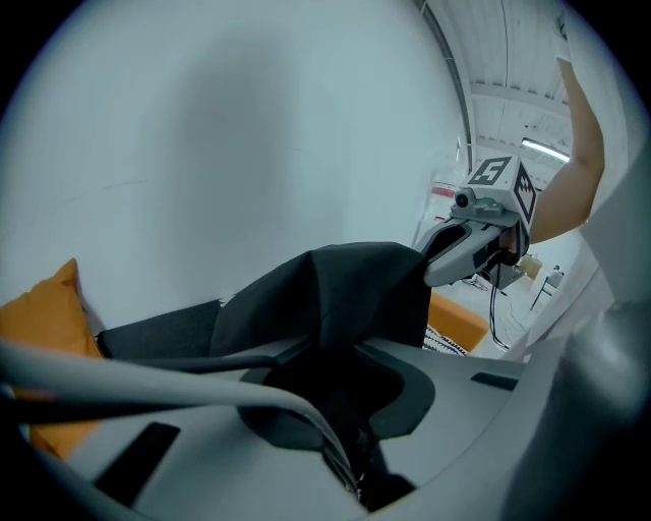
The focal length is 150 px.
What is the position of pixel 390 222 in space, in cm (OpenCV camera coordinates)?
(34.1, -20.2, 78.0)

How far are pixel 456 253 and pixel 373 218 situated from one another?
22.78 inches

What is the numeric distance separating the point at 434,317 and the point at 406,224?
0.61 meters

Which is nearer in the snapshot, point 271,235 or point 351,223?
point 271,235

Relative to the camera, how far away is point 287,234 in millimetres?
420

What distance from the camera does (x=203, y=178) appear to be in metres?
0.23

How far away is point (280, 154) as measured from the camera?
314 mm

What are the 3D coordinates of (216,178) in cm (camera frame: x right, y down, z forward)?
(-22.5, -16.5, 25.0)

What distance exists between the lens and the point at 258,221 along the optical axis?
0.35 m

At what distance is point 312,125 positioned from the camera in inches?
12.87

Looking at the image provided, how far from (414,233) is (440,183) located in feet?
1.53

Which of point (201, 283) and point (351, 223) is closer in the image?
point (201, 283)

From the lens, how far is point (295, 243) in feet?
1.47

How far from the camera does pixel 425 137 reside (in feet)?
2.48

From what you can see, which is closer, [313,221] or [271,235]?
[271,235]

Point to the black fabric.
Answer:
[336,295]

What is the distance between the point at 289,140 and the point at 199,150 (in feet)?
0.66

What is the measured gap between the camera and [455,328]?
23.35 inches
